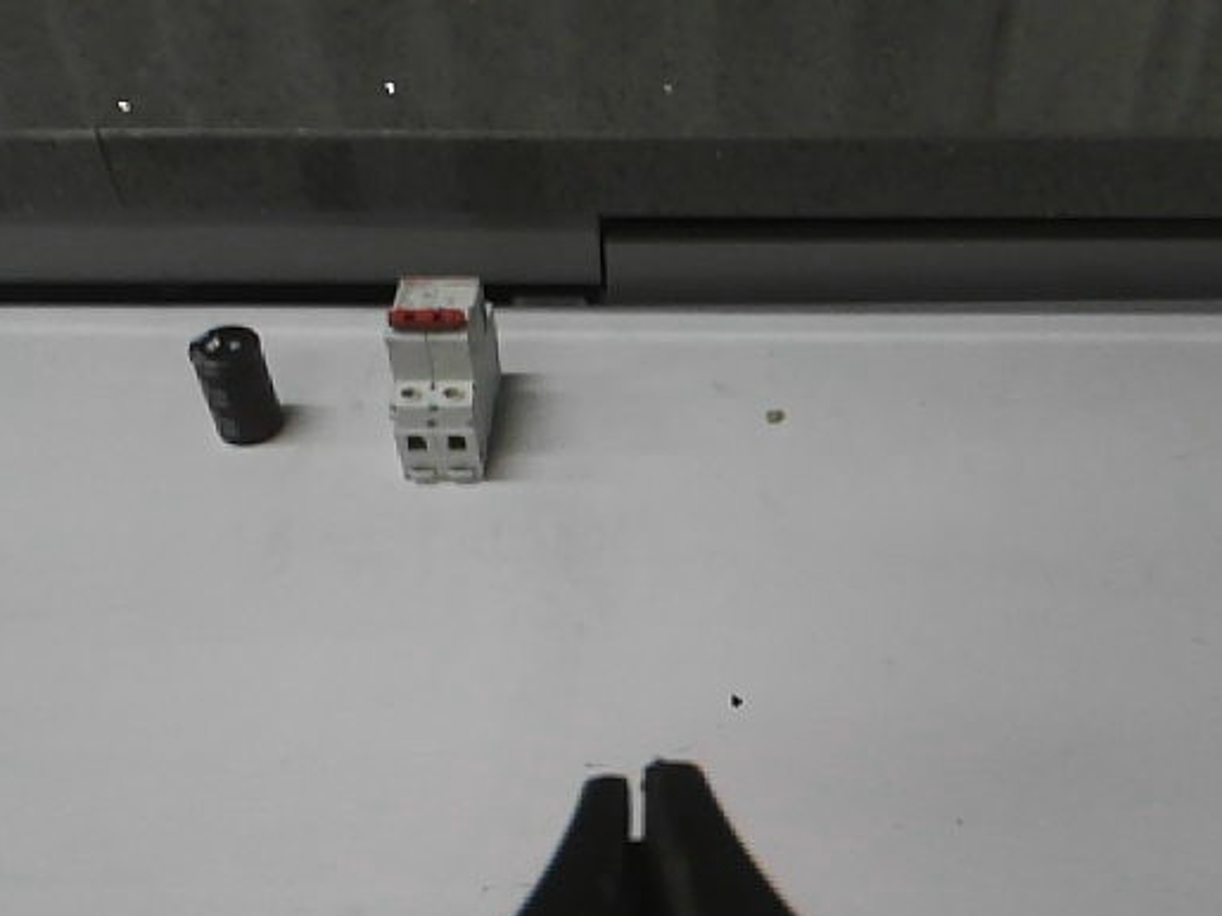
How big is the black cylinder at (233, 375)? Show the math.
Real size ≈ 5.2 cm
Edges: (217, 327), (255, 442)
Size in the image = √((255 - 217)² + (442 - 327)²) = 121 px
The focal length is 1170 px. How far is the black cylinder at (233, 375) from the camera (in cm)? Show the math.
Distance from the camera = focal length × real size / size in the image = 1170 × 5.2 / 121 = 50.3 cm
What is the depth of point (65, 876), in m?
0.377
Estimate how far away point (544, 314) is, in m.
0.601
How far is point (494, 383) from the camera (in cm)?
53.4
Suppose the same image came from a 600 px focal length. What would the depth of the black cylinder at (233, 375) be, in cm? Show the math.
Distance from the camera = focal length × real size / size in the image = 600 × 5.2 / 121 = 25.8 cm
